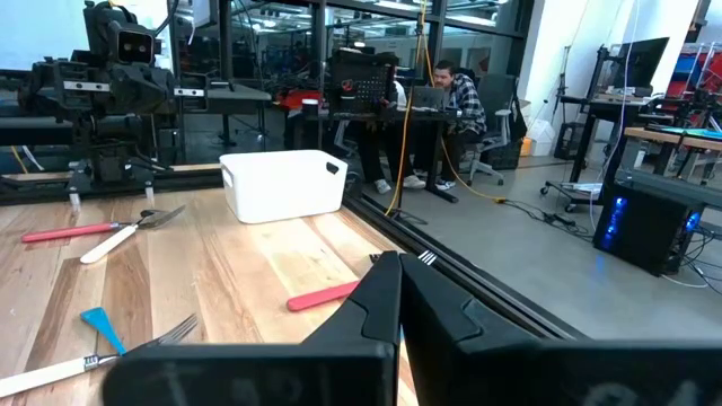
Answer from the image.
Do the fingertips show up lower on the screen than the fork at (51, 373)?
no
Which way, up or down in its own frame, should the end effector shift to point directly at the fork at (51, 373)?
down
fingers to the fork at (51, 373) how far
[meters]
0.322
